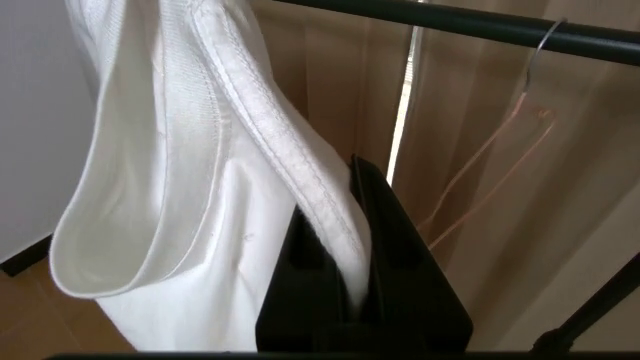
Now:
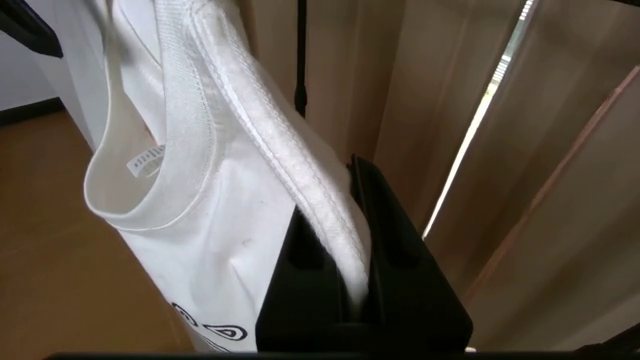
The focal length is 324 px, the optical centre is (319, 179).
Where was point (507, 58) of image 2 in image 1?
[410, 80]
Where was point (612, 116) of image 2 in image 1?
[508, 118]
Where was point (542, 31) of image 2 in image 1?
[433, 53]
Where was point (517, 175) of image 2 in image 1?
[443, 180]
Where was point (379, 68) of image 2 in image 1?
[294, 103]
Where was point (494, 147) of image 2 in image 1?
[418, 160]
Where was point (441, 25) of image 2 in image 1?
[343, 57]
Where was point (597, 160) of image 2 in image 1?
[506, 157]
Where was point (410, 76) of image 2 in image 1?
[325, 107]
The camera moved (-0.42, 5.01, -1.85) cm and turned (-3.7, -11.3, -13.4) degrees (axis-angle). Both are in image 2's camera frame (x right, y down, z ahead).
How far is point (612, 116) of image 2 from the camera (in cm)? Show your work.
In image 1: (508, 118)
Lens distortion: small
With the camera's turn undone = (508, 118) rotated by (3.7, 11.3, 13.4) degrees = (623, 147)
Disparity in y = 147 − 116 = 31 px
Pixels from centre = 147 − 179 = -32 px
Depth = (focal length × move down − pixels from centre × move ahead) ÷ disparity = (324 × 5.01 − (-32) × (-1.85)) ÷ 31 = (1623.24 − 59.2) ÷ 31 = 1564.04 ÷ 31 = 50.5 cm
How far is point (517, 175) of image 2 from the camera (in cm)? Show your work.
In image 1: (443, 180)
Lens distortion: small
With the camera's turn undone = (443, 180) rotated by (3.7, 11.3, 13.4) degrees = (521, 198)
Disparity in y = 198 − 175 = 23 px
Pixels from centre = 198 − 179 = 19 px
Depth = (focal length × move down − pixels from centre × move ahead) ÷ disparity = (324 × 5.01 − 19 × (-1.85)) ÷ 23 = (1623.24 − (-35.15)) ÷ 23 = 1658.39 ÷ 23 = 72.1 cm
